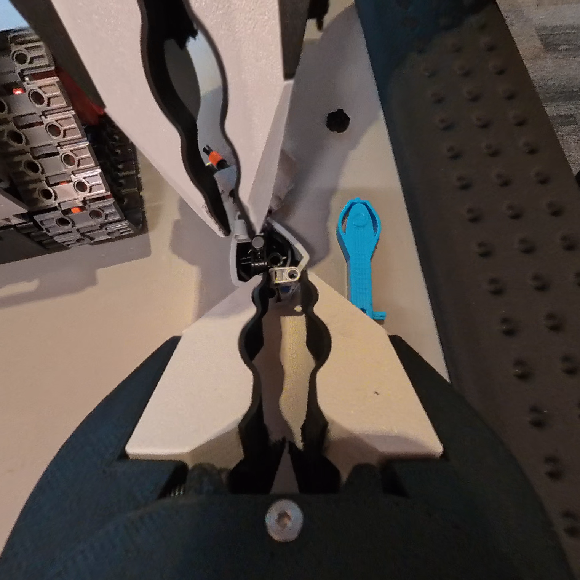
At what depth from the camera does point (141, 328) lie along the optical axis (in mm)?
170

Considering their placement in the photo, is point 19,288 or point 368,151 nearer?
point 19,288

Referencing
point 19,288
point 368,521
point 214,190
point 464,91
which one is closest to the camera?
point 368,521

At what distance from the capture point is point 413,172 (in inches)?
7.71

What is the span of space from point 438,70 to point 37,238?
0.26m

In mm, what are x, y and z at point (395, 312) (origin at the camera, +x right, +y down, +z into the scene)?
(60, 13, 177)

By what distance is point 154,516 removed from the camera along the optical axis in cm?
4.7

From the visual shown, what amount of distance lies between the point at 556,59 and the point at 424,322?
1.84m

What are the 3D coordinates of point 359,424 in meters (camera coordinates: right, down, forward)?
(0.015, 0.030, 0.067)

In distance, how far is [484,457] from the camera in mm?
61

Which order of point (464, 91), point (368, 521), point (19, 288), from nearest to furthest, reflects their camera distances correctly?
point (368, 521) → point (19, 288) → point (464, 91)

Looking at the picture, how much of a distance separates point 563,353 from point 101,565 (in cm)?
19.6

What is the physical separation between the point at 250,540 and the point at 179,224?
0.18 m

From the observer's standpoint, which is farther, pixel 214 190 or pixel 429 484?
pixel 214 190

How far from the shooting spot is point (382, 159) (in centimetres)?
21.3

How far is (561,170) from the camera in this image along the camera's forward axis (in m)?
0.19

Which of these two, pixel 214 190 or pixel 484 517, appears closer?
pixel 484 517

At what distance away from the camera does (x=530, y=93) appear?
20.8 cm

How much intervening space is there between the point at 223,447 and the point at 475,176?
0.657ft

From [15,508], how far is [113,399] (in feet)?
0.44

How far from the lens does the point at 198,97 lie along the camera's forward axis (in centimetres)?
15.1

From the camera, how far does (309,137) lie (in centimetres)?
21.8

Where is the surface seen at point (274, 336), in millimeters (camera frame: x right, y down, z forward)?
(-9, 26, 171)
